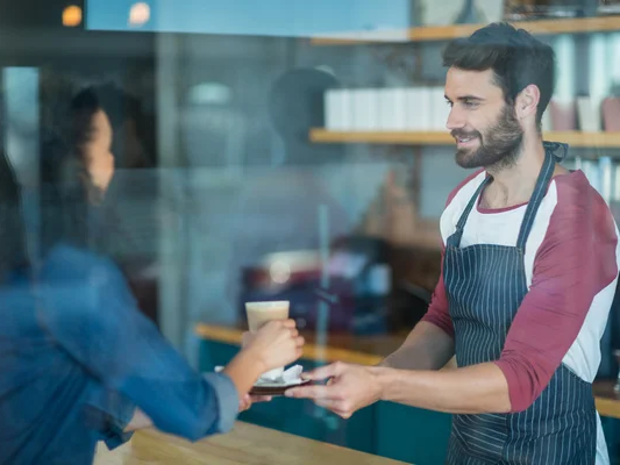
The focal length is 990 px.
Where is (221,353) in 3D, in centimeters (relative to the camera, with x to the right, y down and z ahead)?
(-23, 32, 260)

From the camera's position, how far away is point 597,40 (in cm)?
245

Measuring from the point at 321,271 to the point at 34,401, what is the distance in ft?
7.76

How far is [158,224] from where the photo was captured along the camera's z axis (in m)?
4.04

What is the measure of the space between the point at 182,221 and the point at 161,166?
0.85 ft

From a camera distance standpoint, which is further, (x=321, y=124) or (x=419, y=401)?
(x=321, y=124)

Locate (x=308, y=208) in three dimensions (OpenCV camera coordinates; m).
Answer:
(0.00, -0.10, 4.22)

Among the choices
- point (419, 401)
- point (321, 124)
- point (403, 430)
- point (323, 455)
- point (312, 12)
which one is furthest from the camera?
point (321, 124)

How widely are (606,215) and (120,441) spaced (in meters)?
0.90

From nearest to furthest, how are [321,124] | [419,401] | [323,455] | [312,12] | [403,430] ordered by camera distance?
[419,401] < [323,455] < [403,430] < [312,12] < [321,124]

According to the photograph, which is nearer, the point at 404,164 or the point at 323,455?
the point at 323,455

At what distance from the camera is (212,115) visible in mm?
4992

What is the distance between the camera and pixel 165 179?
4.27 metres

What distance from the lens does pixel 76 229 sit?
1.49 meters

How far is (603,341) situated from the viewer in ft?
6.99

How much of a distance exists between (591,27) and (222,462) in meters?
1.39

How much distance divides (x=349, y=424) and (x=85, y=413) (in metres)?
1.09

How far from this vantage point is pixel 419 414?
2.11 meters

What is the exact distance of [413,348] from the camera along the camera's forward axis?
1.73 meters

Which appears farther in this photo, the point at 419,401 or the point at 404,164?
the point at 404,164

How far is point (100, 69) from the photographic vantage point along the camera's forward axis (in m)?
2.05

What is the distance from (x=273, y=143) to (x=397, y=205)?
86cm

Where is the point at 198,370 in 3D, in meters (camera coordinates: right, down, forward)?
(-0.16, 0.20, 1.41)
